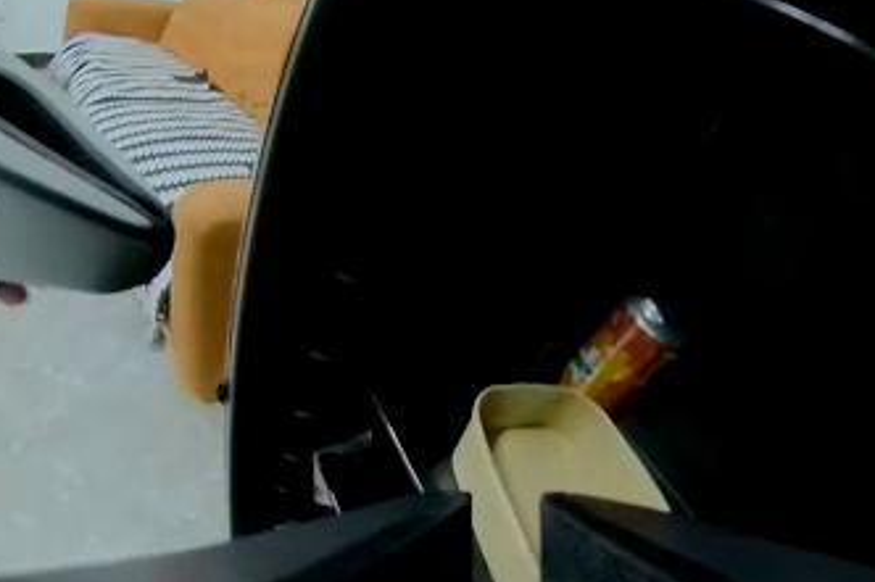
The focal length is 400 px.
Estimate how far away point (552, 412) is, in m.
0.255
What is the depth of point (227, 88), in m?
0.975
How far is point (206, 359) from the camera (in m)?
0.518
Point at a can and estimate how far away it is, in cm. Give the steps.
Position in the image: (639, 341)
Endpoints: (596, 331), (646, 378)
Apparent span = √((646 − 596)² + (378 − 331)²) = 69 px
True span ≈ 5.2 cm
Depth = focal length × true span / apparent span = 400 × 5.2 / 69 = 30.1 cm
